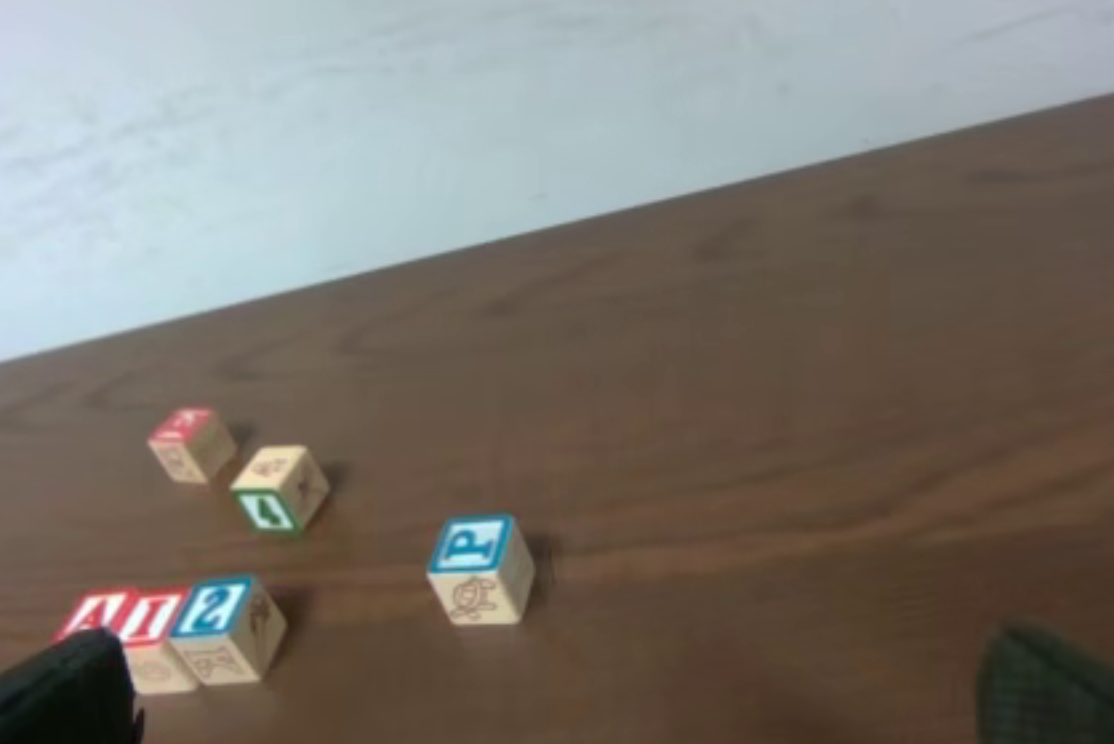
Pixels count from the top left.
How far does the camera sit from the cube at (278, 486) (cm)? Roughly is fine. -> 41 centimetres.
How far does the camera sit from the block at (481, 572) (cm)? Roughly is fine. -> 32 centimetres.
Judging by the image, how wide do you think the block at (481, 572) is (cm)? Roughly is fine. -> 4 centimetres.
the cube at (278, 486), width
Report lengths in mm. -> 40 millimetres.
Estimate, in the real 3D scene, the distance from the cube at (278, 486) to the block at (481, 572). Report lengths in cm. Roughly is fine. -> 13 centimetres.
